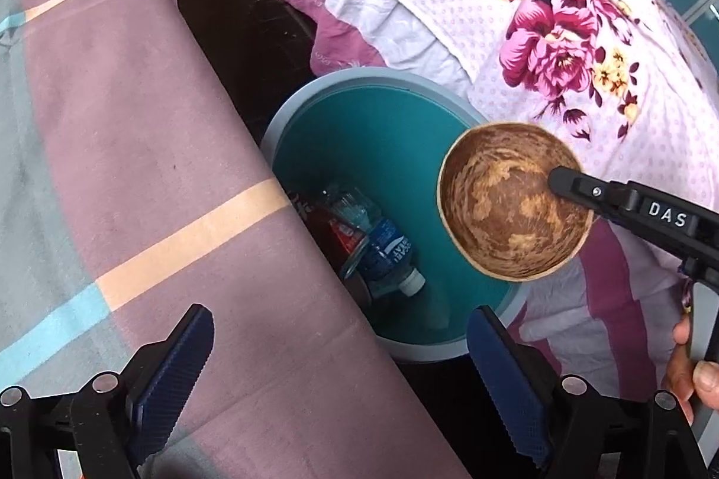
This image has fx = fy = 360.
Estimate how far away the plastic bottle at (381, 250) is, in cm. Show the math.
True size ~ 14.0 cm
Edges: (348, 184), (404, 295)
Size in pixels = sqrt((404 - 348)**2 + (295 - 184)**2) = 124 px
Depth = focal length * true size / size in pixels = 360 * 14.0 / 124 = 40.6 cm
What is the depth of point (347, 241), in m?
0.38
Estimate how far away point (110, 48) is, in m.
0.16
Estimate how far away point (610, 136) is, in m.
0.27
